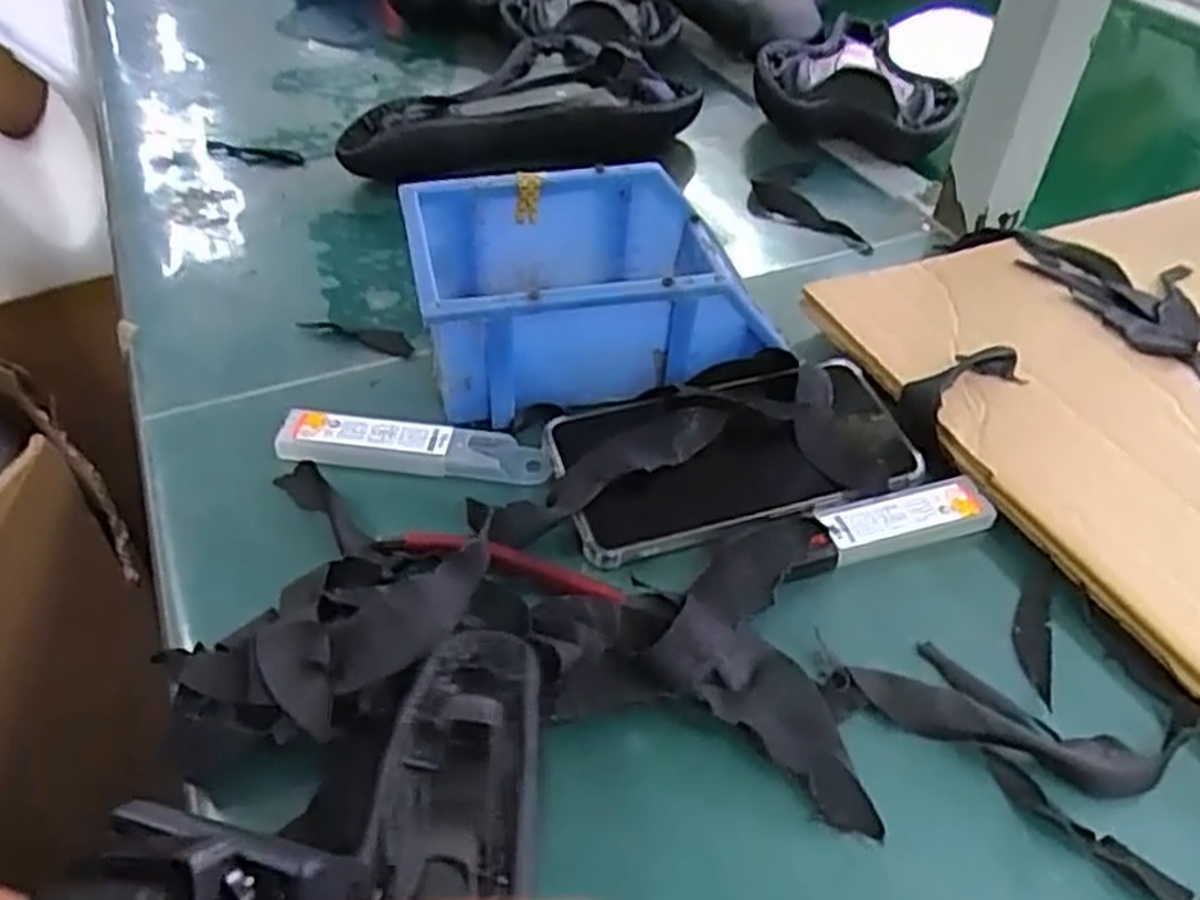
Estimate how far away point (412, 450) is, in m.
0.433
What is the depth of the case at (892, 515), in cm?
41.4
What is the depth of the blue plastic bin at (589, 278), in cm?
48.0
